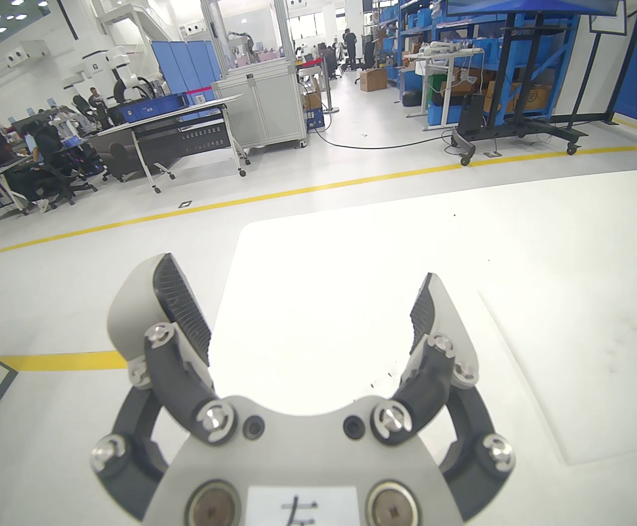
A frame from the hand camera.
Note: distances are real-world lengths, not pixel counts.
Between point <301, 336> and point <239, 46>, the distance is 3.5 m.
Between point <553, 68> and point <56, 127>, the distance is 6.5 m.
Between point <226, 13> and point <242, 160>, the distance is 1.5 m.
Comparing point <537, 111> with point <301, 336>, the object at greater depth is point <537, 111>.
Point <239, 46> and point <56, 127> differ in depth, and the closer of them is point <239, 46>.
